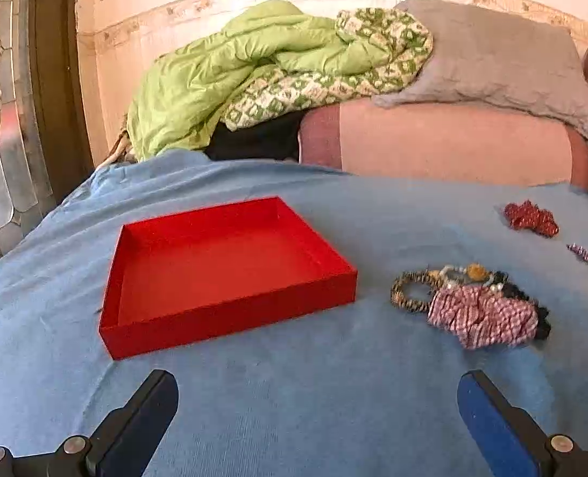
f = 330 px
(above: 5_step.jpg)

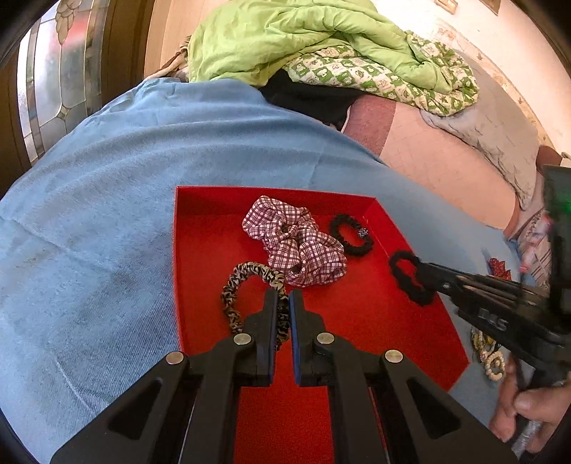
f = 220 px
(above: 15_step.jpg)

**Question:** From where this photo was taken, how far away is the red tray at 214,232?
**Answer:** 19.1 cm.

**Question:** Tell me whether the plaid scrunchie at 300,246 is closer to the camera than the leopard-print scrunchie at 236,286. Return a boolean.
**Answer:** False

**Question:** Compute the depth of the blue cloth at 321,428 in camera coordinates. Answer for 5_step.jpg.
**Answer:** 19.2 cm.

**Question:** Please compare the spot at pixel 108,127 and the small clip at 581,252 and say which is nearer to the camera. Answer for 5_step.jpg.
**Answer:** The small clip at 581,252.

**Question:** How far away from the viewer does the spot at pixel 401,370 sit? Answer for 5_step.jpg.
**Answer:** 22.9 cm.

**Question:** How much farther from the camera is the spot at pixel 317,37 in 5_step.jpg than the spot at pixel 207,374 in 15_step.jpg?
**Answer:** 69.0 cm.

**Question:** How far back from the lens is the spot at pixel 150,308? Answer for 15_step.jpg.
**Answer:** 13.3 cm.

